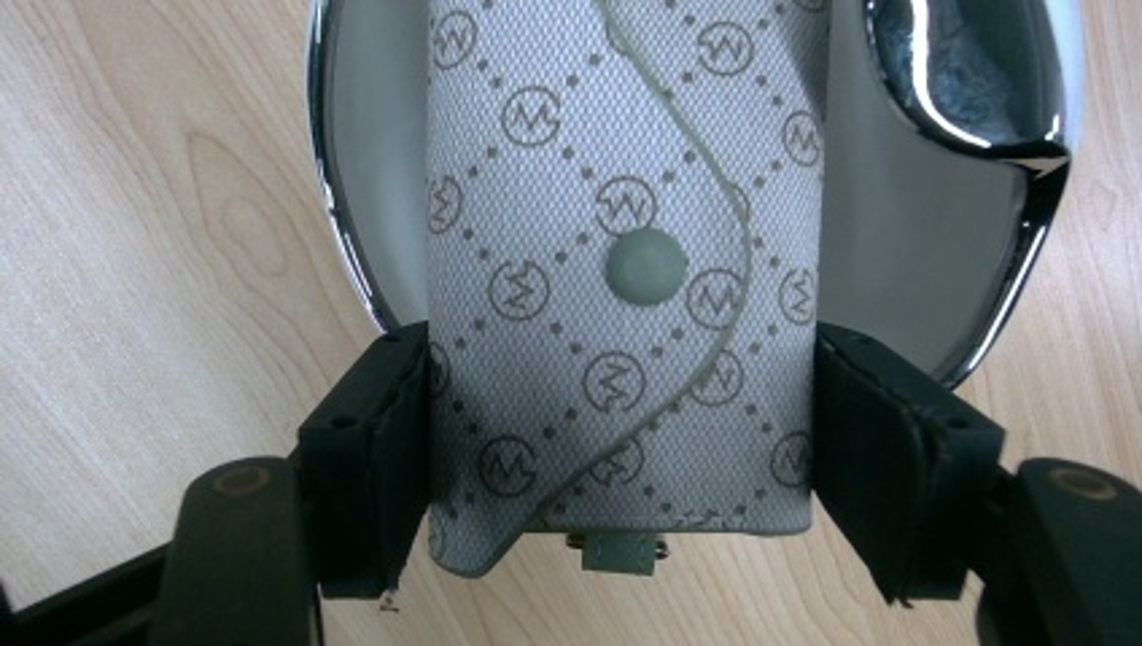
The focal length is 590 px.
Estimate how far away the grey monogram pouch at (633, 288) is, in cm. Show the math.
Physical size ≈ 5.2 cm
Opposite edges: (429, 288), (814, 288)
Size in the image = 814 − 429 = 385 px
Depth = focal length × physical size / size in the image = 590 × 5.2 / 385 = 8.0 cm
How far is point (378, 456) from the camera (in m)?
0.07
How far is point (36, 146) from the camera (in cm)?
15.5
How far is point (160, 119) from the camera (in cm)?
16.0
